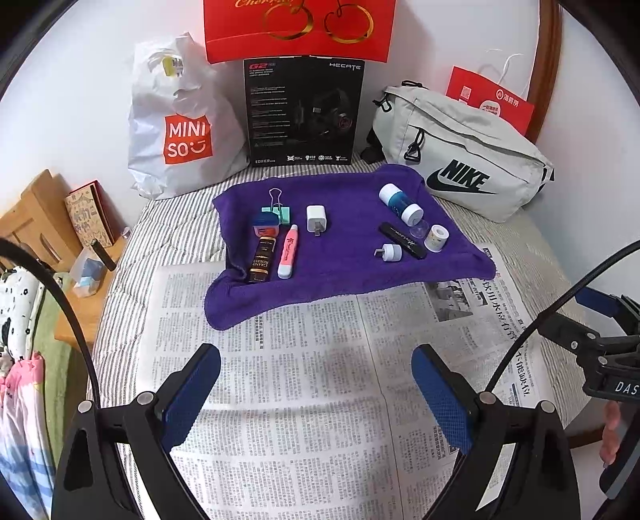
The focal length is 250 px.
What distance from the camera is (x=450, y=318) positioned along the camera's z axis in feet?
0.917

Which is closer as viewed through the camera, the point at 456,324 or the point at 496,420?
the point at 496,420

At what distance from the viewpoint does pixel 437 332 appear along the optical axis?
26.7 centimetres

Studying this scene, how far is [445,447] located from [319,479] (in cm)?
13.2

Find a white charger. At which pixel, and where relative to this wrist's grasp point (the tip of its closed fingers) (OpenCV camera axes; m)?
[316, 219], offset (0.001, -0.115, 0.201)

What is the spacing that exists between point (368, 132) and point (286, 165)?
22.0 cm

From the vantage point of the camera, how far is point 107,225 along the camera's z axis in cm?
53.8

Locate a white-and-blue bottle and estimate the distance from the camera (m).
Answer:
[400,202], 0.358 m

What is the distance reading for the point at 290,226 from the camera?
0.355m

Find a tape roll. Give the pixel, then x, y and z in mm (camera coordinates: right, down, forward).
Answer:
(435, 237), at (172, -58, 321)

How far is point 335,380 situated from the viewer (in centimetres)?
23.2

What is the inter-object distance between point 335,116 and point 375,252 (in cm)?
28.1

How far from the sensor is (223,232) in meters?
0.301

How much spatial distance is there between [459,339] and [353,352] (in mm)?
138

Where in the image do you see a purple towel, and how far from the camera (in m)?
[343, 275], 0.269 m

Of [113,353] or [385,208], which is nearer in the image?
[113,353]

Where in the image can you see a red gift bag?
[298, 28]

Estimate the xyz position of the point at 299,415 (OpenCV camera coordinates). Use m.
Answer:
(-0.015, 0.130, 0.206)

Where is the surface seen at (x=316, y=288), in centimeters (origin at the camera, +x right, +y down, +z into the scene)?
(0.0, 1.1, 27.0)

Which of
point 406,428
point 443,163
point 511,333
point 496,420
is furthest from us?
point 443,163

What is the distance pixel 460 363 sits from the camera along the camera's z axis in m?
0.239

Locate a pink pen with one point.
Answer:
(288, 251)

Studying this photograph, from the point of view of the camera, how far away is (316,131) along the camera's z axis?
413mm
